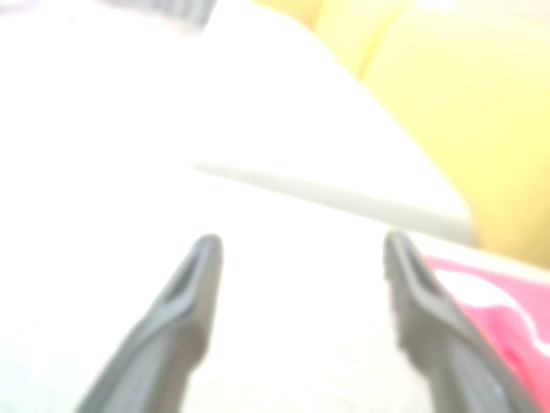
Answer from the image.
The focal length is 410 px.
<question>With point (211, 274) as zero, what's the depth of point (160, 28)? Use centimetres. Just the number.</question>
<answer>272.0</answer>
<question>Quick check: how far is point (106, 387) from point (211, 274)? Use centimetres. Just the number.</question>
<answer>3.6</answer>
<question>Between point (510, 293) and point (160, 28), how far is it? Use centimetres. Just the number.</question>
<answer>296.2</answer>
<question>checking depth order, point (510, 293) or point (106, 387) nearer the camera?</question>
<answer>point (106, 387)</answer>
